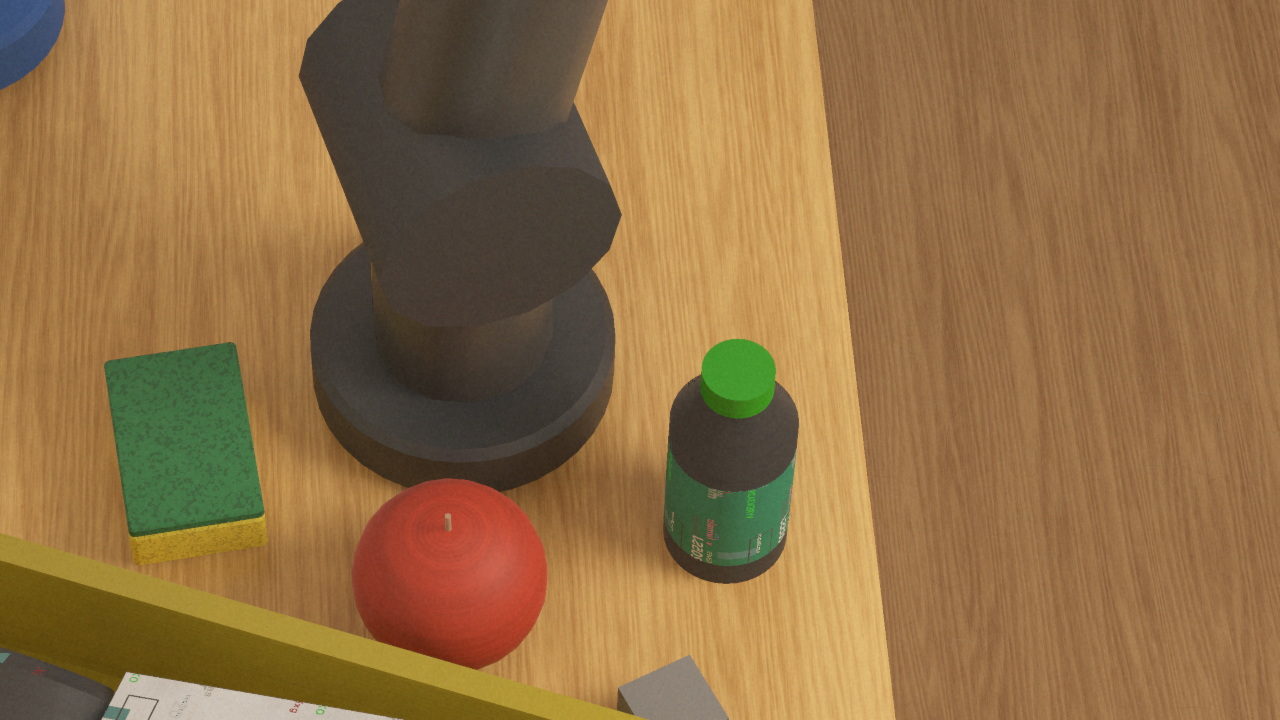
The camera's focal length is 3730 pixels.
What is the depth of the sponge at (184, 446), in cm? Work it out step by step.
Real size: about 9.3 cm
Edge pixels: (170, 351), (201, 555)
Size in pixels = sqrt((201 - 170)^2 + (555 - 351)^2) = 206 px
Distance from the camera = focal length * real size / size in pixels = 3730 * 9.3 / 206 = 168.4 cm
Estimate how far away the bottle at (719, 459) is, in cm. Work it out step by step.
Real size: about 5.2 cm
Edge pixels: (667, 456), (794, 465)
Size in pixels = sqrt((794 - 667)^2 + (465 - 456)^2) = 127 px
Distance from the camera = focal length * real size / size in pixels = 3730 * 5.2 / 127 = 152.7 cm
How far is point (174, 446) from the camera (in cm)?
158.1
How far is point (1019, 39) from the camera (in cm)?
255.4
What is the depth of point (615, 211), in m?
1.483
